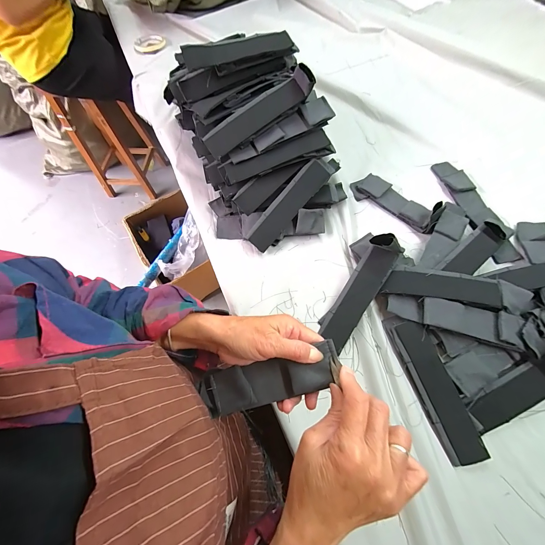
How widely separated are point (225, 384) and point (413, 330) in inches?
11.14

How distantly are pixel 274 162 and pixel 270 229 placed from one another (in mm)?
116

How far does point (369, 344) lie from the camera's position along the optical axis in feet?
1.287

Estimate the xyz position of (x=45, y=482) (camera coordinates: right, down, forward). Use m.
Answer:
(-0.126, 0.117, 0.146)

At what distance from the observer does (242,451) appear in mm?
353

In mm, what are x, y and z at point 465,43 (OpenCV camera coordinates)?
(586, -697, 807)

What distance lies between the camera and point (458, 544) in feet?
1.018

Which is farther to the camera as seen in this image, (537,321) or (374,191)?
(374,191)

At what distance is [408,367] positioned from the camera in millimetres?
382

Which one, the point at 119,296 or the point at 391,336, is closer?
the point at 119,296

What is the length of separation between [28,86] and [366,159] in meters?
1.665

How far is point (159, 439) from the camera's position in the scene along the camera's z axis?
7.40 inches

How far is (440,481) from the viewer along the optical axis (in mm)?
335

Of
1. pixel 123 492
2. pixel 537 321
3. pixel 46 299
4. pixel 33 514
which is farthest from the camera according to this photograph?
pixel 537 321

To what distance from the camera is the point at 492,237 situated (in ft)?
1.489

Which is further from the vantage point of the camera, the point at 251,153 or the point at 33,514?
the point at 251,153

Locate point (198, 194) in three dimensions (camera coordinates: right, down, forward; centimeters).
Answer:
(-15.2, -15.9, 53.9)

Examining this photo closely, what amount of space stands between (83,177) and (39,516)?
6.155 ft

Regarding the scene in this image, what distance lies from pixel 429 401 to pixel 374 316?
0.133m

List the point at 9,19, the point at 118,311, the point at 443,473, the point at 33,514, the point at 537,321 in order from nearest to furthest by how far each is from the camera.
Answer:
the point at 33,514 < the point at 118,311 < the point at 443,473 < the point at 537,321 < the point at 9,19

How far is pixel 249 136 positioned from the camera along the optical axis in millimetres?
448

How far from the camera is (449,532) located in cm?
31.6

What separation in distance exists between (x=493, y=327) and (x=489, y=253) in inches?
5.32
